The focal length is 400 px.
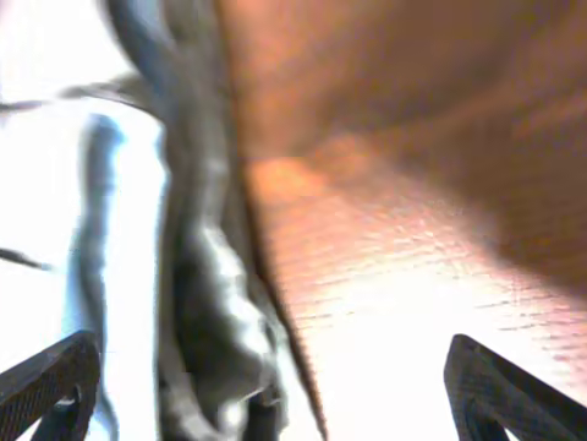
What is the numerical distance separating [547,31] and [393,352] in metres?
0.11

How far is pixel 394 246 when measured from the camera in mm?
139

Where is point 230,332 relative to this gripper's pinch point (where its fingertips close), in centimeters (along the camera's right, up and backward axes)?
(-1.8, -0.7, -5.2)

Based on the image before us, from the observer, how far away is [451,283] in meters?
0.13

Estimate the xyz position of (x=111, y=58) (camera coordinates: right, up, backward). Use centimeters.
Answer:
(-6.7, 6.0, -14.2)

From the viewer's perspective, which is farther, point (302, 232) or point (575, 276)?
point (302, 232)

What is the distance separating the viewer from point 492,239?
4.90 inches

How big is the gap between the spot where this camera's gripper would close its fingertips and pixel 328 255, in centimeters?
6.2

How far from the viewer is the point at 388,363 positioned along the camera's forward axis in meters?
0.14

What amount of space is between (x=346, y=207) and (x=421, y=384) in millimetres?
66

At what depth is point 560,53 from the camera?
11.1cm

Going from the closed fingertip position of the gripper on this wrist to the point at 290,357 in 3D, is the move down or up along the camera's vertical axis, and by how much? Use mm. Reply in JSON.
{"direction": "down", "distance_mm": 22}

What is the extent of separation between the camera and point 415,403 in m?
0.14

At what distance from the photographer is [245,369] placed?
0.475 ft

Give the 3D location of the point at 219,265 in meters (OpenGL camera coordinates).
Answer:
(-0.027, -0.016, -0.144)

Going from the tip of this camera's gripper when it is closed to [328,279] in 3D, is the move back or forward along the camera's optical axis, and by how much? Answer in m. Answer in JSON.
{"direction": "forward", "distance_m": 0.057}

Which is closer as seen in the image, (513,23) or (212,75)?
(513,23)

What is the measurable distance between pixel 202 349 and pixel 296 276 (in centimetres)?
4.5

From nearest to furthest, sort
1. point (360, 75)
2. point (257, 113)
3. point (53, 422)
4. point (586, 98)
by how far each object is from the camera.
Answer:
point (53, 422) → point (586, 98) → point (360, 75) → point (257, 113)

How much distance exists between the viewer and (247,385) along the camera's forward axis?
5.60 inches

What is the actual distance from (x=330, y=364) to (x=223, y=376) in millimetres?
42

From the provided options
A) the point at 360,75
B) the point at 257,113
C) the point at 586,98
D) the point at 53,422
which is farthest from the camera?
the point at 257,113

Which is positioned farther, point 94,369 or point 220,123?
point 220,123

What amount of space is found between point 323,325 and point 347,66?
0.314ft

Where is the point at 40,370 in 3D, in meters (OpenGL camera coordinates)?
(-0.047, -0.028, -0.071)

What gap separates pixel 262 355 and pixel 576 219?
0.357ft

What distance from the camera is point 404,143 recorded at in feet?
0.44
